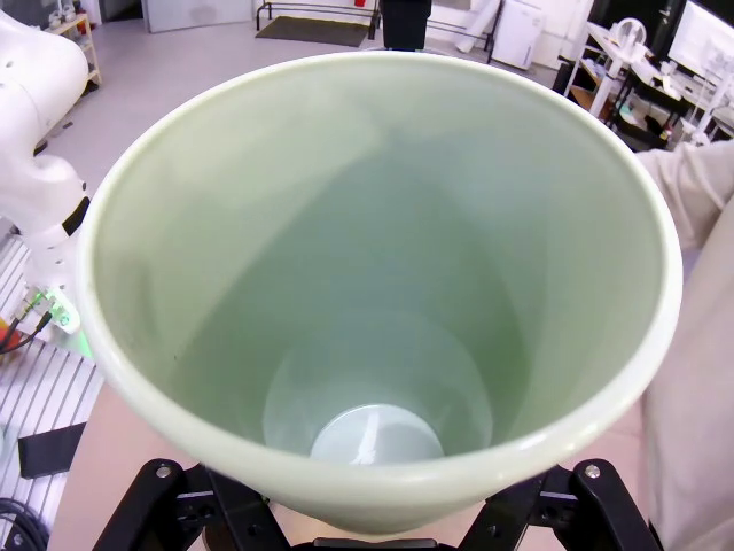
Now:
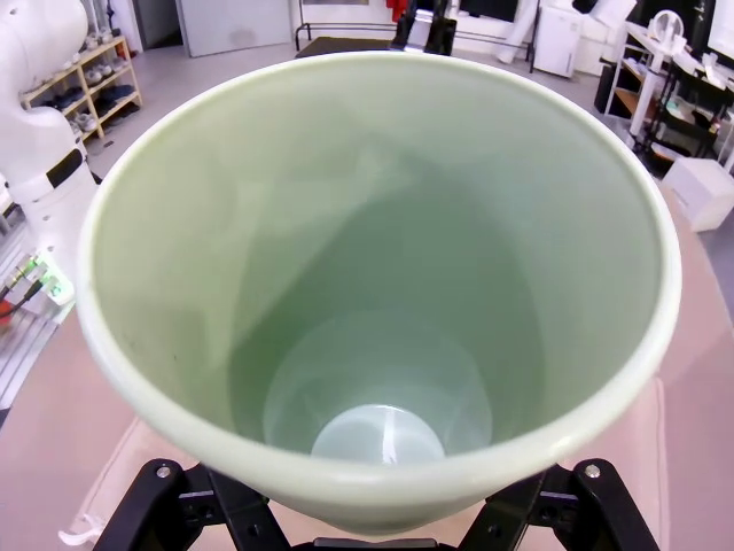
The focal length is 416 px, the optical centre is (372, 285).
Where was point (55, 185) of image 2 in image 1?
[70, 233]
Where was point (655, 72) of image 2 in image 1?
[612, 77]
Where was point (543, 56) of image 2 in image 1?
[501, 48]
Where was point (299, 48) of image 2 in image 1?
[260, 27]
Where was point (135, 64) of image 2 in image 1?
[95, 40]
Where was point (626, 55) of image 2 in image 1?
[585, 56]
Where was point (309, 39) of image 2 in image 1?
[269, 18]
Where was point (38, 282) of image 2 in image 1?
[48, 314]
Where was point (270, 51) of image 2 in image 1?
[230, 28]
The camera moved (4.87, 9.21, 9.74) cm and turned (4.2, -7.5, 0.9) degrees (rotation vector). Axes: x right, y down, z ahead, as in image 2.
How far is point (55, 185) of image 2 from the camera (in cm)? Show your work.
In image 1: (70, 233)
Lens distortion: too large to triangulate
Depth ~ 38.3 cm
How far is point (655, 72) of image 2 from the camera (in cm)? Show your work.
In image 1: (612, 77)
Lens distortion: too large to triangulate
Depth ~ 175.1 cm
